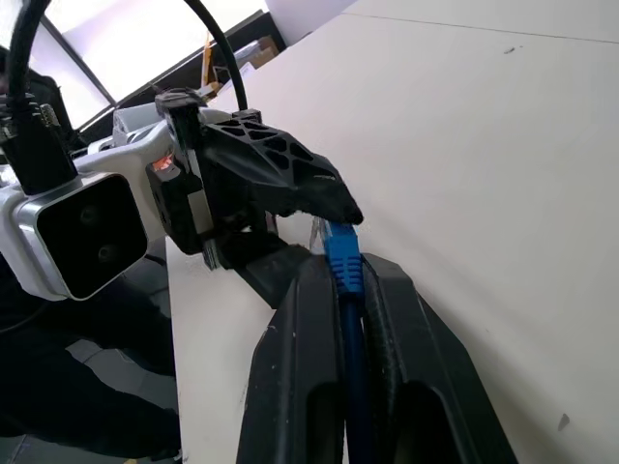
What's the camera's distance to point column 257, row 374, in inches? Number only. 2.4
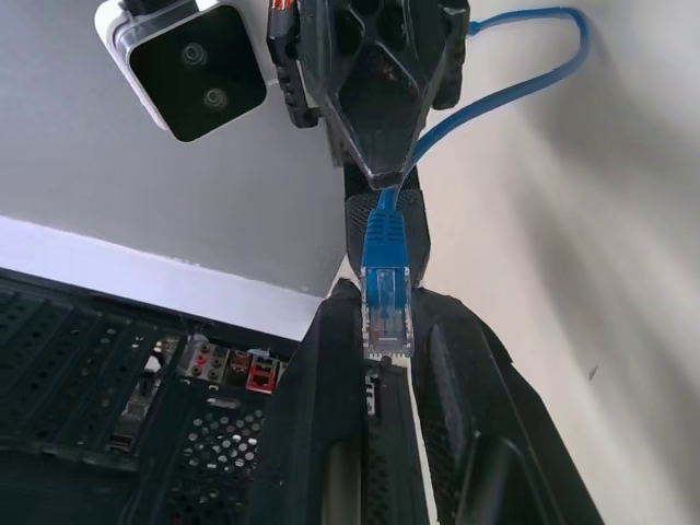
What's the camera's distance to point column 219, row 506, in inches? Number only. 9.1
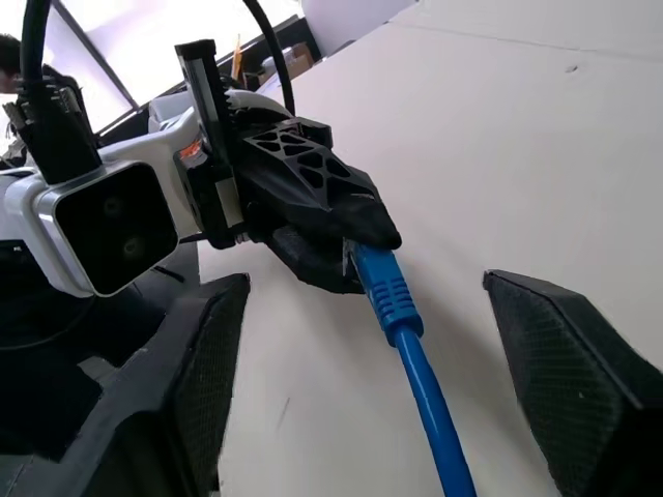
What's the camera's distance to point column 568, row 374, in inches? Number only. 2.7
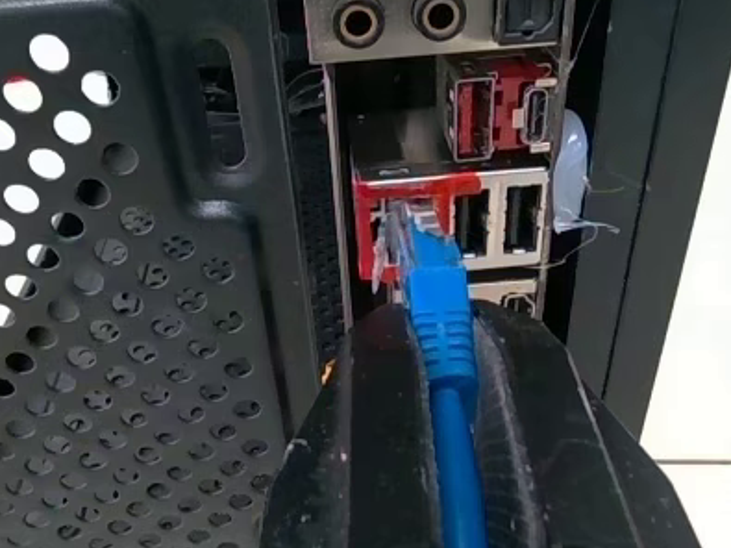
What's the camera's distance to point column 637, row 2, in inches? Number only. 4.2
